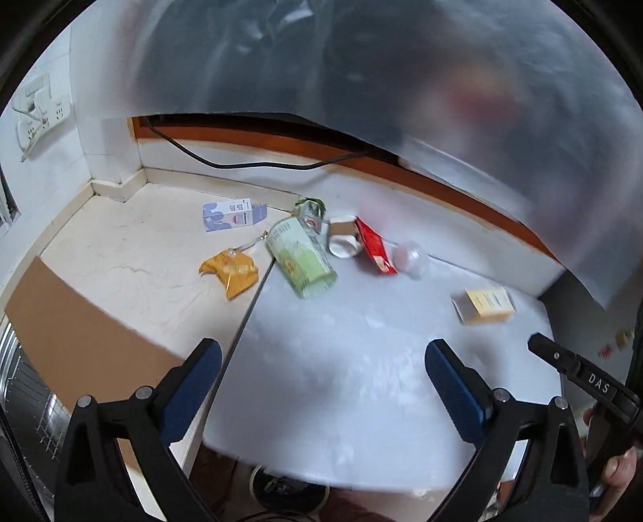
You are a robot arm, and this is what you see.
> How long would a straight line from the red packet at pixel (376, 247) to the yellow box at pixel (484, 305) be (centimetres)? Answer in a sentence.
A string stretched from the red packet at pixel (376, 247) to the yellow box at pixel (484, 305) would measure 20.5 centimeters.
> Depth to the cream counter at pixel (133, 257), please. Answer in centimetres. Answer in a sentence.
In this image, the depth of the cream counter at pixel (133, 257) is roughly 33.4 centimeters.
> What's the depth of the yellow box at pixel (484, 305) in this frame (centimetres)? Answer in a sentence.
Looking through the camera, the yellow box at pixel (484, 305) is about 33.0 centimeters away.
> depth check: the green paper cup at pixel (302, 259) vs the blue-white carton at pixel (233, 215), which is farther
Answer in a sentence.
Of the pair the green paper cup at pixel (302, 259) and the blue-white carton at pixel (233, 215), the one farther out is the blue-white carton.
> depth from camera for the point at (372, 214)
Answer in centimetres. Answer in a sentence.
The range from the camera to the point at (372, 214) is 41.2 centimeters.
